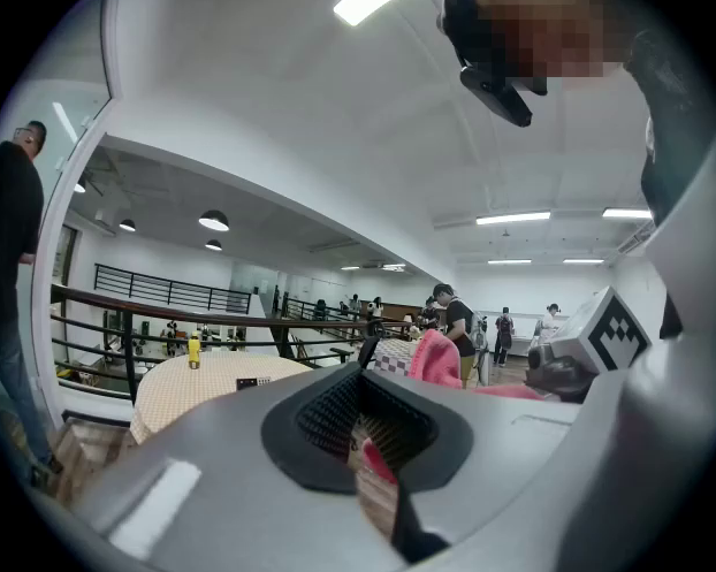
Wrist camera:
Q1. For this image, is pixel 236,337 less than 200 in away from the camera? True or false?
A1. False.

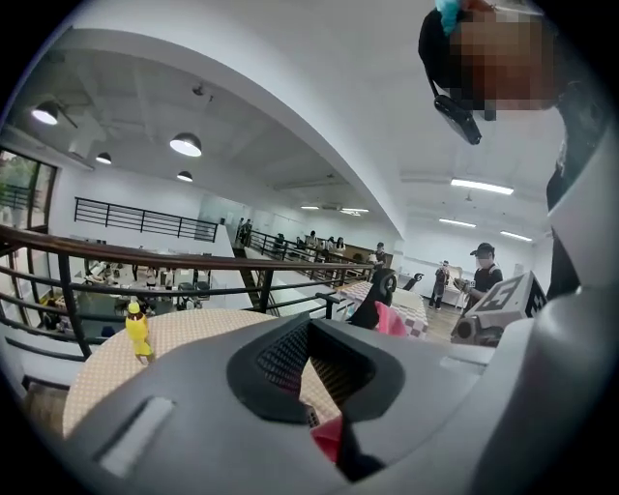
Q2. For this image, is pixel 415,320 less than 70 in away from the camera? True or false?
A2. True.

